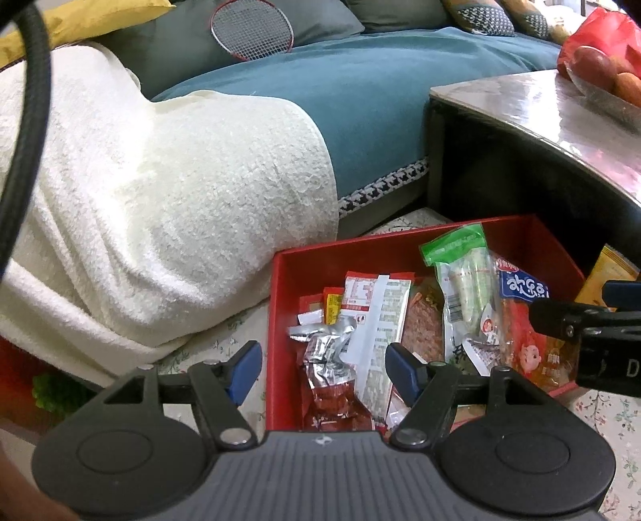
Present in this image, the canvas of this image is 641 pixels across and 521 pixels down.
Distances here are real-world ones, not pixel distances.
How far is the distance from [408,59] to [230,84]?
0.289m

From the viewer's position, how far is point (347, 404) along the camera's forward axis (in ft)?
0.677

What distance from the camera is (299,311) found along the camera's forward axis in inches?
12.11

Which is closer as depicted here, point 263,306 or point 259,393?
point 259,393

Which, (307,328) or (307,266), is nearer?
(307,328)

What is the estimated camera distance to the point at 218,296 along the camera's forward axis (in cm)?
24.9

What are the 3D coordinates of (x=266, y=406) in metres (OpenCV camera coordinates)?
(-0.036, 0.083, 0.178)

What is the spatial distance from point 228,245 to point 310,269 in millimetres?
89

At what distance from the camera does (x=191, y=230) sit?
0.715ft

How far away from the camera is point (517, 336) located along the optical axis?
0.194 m

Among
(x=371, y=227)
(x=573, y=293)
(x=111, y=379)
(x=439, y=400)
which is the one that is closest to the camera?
(x=439, y=400)

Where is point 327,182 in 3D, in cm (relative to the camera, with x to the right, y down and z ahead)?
(0.4, -8.6, 26.1)

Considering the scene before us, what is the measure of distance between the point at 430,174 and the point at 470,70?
198 mm

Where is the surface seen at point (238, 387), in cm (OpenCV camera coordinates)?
(-3.2, 4.1, 10.5)

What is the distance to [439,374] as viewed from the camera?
0.092m

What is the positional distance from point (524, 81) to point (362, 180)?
350 mm

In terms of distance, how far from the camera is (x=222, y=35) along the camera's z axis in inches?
19.74

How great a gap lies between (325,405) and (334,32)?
3.021 feet

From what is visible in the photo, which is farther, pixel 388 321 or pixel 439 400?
pixel 388 321

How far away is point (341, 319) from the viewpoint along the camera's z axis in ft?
0.774

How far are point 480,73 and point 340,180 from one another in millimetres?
324

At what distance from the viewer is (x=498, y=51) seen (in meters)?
0.392

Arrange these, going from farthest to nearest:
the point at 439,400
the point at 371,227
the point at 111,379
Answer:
the point at 371,227 > the point at 111,379 > the point at 439,400
